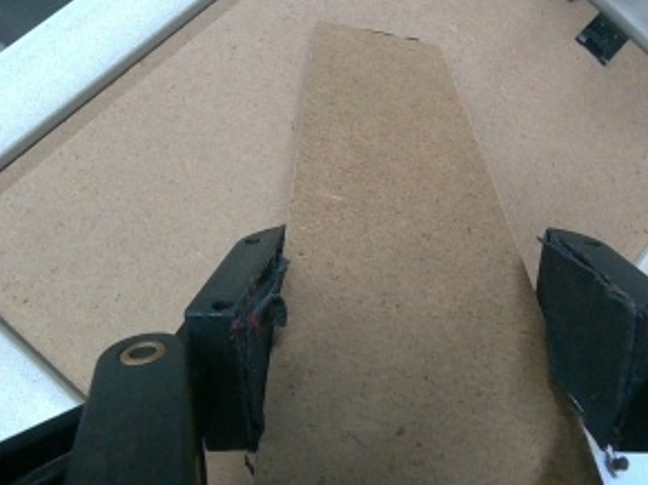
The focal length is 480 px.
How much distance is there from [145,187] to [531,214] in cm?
13.6

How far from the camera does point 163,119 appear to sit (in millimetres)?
174

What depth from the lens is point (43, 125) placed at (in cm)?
17.0

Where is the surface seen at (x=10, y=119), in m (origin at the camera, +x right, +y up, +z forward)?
(-0.103, 0.041, 0.169)

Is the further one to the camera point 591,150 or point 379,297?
point 591,150

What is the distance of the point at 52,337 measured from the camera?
5.78 inches

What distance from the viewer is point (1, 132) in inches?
6.61

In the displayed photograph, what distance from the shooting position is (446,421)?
0.074 m

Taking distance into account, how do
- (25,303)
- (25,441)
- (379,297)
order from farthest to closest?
(25,303), (379,297), (25,441)

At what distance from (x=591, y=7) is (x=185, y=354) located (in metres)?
0.229

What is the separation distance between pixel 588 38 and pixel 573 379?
0.596ft

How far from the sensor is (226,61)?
17.6cm

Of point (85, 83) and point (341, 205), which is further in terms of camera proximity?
point (85, 83)

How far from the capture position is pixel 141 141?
171mm

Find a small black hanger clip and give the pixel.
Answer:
(604,32)

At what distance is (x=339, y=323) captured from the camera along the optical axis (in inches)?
3.34

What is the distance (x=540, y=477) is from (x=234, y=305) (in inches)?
2.09

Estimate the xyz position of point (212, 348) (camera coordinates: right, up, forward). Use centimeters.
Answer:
(-1.6, -1.5, 7.1)
